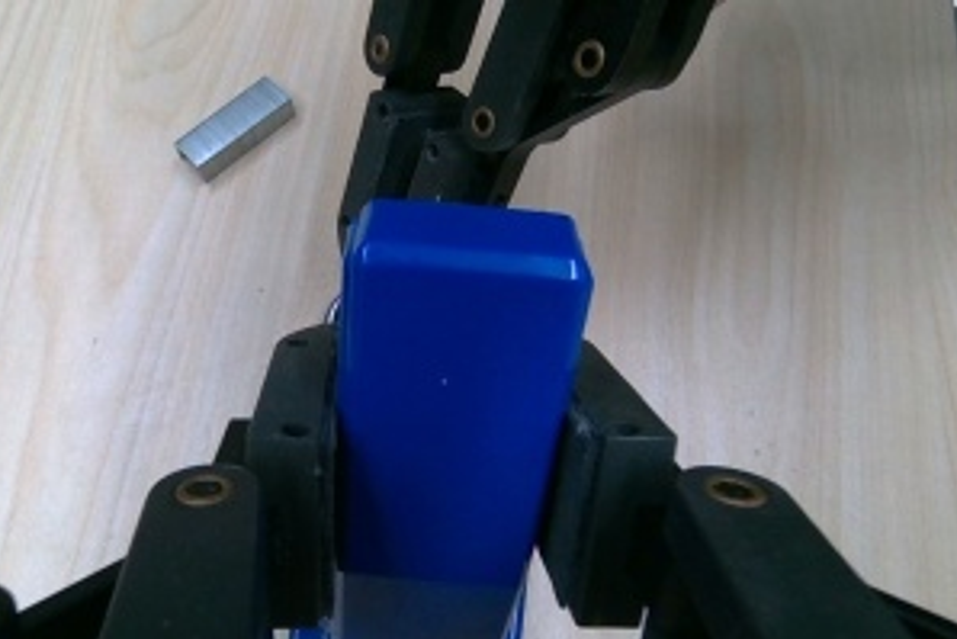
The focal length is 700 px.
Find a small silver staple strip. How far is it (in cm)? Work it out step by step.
Location: (239, 126)
Opposite edges: (190, 162), (285, 90)
Size in pixels = √((285 - 190)² + (162 - 90)²) = 119 px
Real size ≈ 3.6 cm
Distance from the camera = focal length × real size / size in pixels = 700 × 3.6 / 119 = 21.2 cm
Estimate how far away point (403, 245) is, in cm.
6.9
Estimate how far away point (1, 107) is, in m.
0.221
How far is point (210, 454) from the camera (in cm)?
18.2
